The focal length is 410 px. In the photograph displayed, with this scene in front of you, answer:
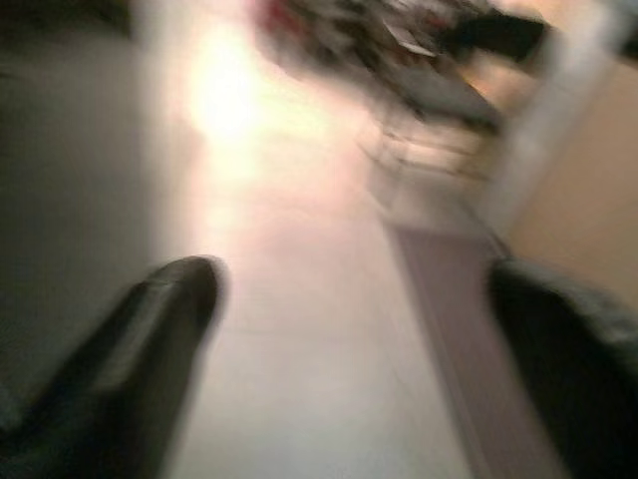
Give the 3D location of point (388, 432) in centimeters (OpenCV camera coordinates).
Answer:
(14.3, 40.2, 83.2)

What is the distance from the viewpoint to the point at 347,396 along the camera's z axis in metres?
0.87

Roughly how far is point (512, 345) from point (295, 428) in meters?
0.81

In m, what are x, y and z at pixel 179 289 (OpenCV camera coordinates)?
(-0.026, 0.010, 0.077)

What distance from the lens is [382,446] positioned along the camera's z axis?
2.667ft

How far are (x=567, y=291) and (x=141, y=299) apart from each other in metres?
0.07

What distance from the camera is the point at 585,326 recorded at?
66 millimetres

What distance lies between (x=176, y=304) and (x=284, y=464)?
81.9 cm

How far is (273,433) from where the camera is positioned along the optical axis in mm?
802

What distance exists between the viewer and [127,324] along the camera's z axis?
0.07 meters

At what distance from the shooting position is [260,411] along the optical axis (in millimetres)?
821

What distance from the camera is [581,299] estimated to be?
6.9 cm

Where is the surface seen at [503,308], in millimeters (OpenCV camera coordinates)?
(42, 16, 91)

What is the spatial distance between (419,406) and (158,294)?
2.998 feet

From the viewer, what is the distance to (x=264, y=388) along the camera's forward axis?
84.9cm

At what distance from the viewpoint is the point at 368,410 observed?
854 millimetres

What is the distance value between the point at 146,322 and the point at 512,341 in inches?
2.98
